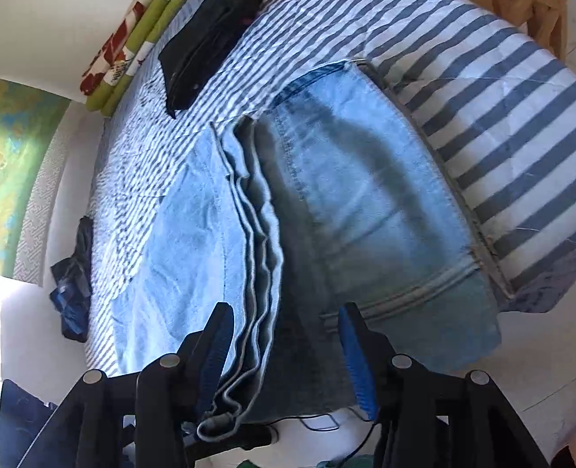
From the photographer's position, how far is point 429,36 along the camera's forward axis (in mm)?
146

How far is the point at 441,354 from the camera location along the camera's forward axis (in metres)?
0.10

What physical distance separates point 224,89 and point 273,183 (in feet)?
0.77

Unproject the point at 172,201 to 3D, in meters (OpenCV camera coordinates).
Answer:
(-0.115, -0.033, 0.255)

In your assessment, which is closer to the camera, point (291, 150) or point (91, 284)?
point (291, 150)

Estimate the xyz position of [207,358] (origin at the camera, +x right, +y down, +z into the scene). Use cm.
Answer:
(-2.6, 4.1, 8.1)

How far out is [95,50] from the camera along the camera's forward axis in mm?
1168

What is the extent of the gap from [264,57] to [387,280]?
291mm

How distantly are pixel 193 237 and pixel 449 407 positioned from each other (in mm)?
217

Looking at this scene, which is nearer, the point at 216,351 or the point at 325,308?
the point at 216,351

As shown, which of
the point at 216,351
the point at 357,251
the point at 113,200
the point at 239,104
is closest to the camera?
the point at 216,351

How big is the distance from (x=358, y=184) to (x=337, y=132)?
39mm

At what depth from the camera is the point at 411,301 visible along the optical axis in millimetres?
121

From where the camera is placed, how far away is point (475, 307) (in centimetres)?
9.7

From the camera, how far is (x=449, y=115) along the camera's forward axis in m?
0.14

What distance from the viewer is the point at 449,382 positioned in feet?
0.22

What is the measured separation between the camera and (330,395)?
13.2 cm

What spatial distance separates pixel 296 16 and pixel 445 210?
29.8cm

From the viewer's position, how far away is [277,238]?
155 millimetres

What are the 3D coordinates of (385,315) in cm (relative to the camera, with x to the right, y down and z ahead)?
(4.9, 4.1, 12.8)

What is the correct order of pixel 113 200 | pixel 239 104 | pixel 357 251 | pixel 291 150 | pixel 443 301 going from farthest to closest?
1. pixel 113 200
2. pixel 239 104
3. pixel 291 150
4. pixel 357 251
5. pixel 443 301

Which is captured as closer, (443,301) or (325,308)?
(443,301)

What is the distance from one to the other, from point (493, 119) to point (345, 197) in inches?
4.17
